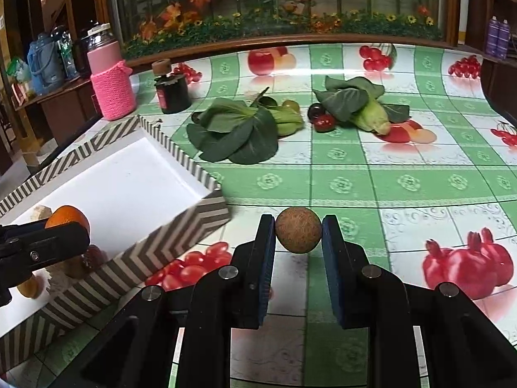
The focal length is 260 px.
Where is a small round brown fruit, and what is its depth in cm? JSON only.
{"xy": [298, 230], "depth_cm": 11.3}
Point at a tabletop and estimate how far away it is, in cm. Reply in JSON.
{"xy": [416, 187], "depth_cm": 22.6}
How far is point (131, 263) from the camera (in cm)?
13.8
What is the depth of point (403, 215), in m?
0.201
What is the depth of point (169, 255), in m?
0.165
